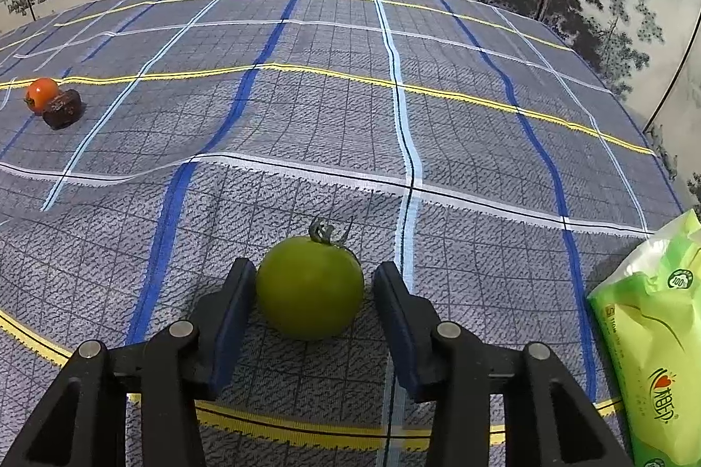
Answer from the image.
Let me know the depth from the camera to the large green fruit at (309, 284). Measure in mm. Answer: The depth of the large green fruit at (309, 284) is 96 mm.
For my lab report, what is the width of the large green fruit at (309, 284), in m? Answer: The span of the large green fruit at (309, 284) from edge to edge is 0.036 m.
